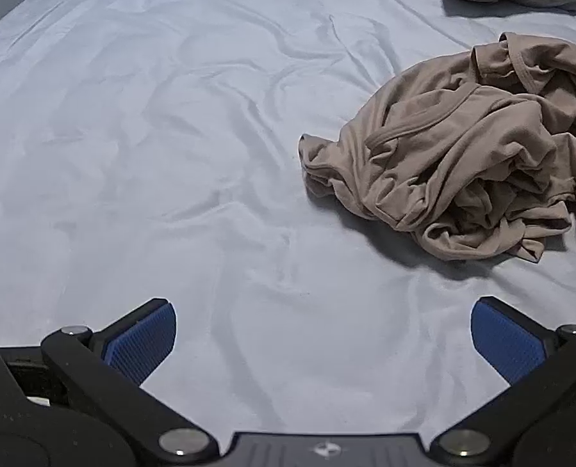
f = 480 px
If I'm looking through this camera, how far away is the crumpled soft garment at (x=478, y=152)?
about 26.6 centimetres
How long would a straight line from the pale grey sheet at (x=132, y=120) to the crumpled soft garment at (x=478, y=152) be?
about 34.1 centimetres
Relative to the camera, is the spot at (x=385, y=240) nearer than the pale grey sheet at (x=132, y=120)? Reply YES or NO.
YES
Give me the direct distance from the spot at (x=230, y=327) to the spot at (x=154, y=241).
about 9.9 centimetres
At what distance from the camera does the spot at (x=519, y=209) appear?
about 29.2 centimetres
Compute the depth of the spot at (x=383, y=94) in camera coordinates.
about 36.3 centimetres
